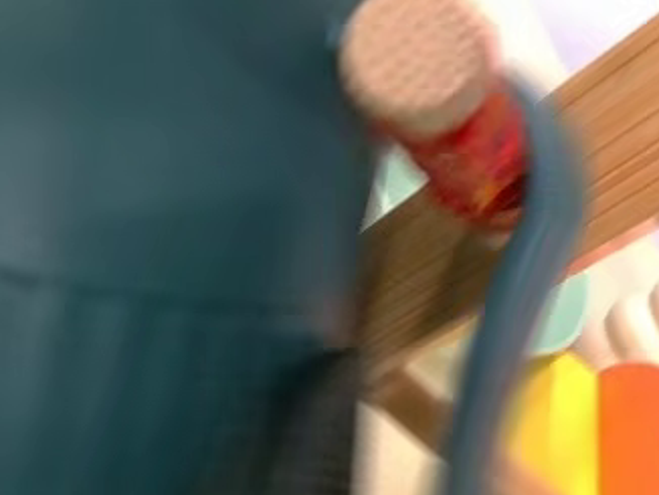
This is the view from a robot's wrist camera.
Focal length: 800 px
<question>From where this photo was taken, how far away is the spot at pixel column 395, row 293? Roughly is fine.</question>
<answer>13 cm.</answer>
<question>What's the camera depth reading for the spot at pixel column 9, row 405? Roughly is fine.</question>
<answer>9 cm.</answer>
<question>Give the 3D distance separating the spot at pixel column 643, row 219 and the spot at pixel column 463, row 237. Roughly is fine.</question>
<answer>3 cm.</answer>
